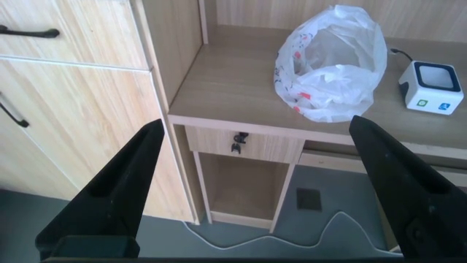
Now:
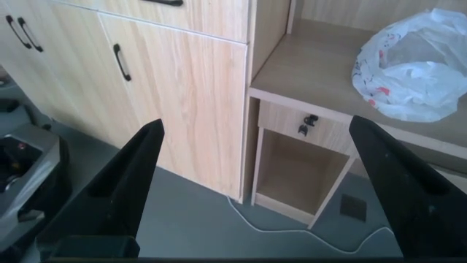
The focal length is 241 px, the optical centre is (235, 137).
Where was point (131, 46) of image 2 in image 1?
[14, 88]
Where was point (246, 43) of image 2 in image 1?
[149, 69]
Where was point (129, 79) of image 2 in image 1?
[26, 124]
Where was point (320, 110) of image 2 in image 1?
[248, 127]
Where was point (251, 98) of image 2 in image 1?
[174, 125]
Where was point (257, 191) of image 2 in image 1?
[211, 209]
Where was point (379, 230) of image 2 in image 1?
[336, 216]
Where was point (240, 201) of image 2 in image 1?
[197, 223]
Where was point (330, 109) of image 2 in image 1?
[257, 123]
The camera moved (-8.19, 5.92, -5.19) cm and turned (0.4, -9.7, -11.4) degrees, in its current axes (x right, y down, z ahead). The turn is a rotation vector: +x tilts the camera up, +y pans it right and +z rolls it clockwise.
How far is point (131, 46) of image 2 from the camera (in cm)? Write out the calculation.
Match in image 1: (14, 88)
Lens distortion: small
With the camera's turn undone = (14, 88) rotated by (-0.4, 9.7, 11.4) degrees = (91, 62)
Disparity in x = 91 - 131 = -40 px
Pixels from centre = 91 - 235 = -144 px
Depth = (focal length · move right - pixels from centre · move ahead) / disparity = (241 · (-8.19) - (-144) · (-5.19)) / (-40) = (-1973.79 - 747.36) / (-40) = -2721.15 / (-40) = 68.0 cm
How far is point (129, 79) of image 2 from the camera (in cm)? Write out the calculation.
Match in image 1: (26, 124)
Lens distortion: small
With the camera's turn undone = (26, 124) rotated by (-0.4, 9.7, 11.4) degrees = (94, 95)
Disparity in x = 94 - 129 = -35 px
Pixels from centre = 94 - 235 = -141 px
Depth = (focal length · move right - pixels from centre · move ahead) / disparity = (241 · (-8.19) - (-141) · (-5.19)) / (-35) = (-1973.79 - 731.79) / (-35) = -2705.58 / (-35) = 77.3 cm
